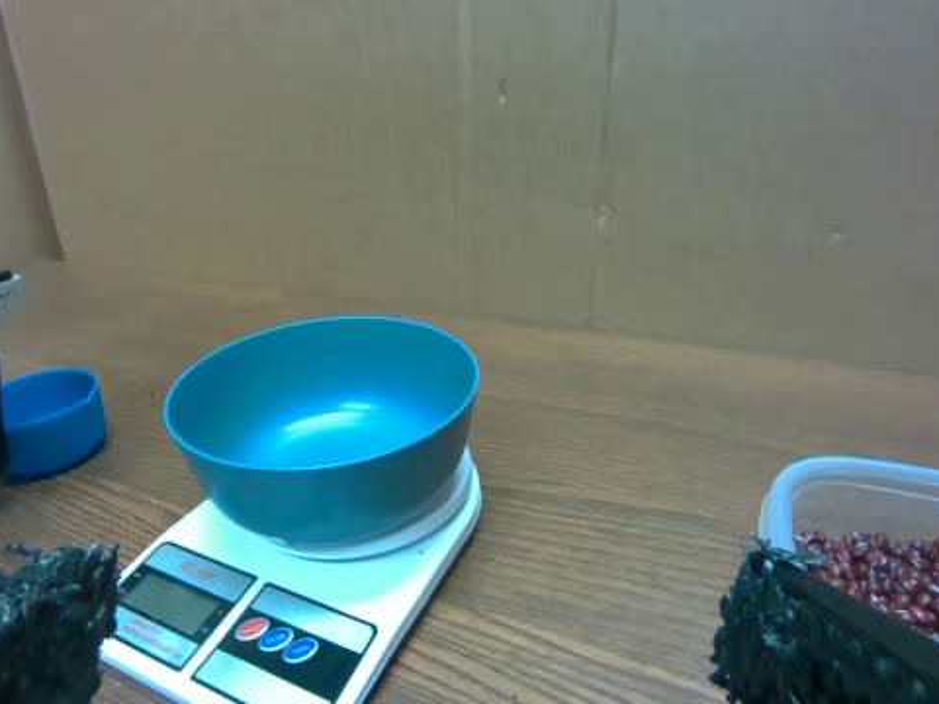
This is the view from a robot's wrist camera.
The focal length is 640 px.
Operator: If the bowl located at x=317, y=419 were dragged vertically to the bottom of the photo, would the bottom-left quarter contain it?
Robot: Yes
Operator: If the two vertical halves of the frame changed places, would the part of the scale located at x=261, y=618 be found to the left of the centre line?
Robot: No
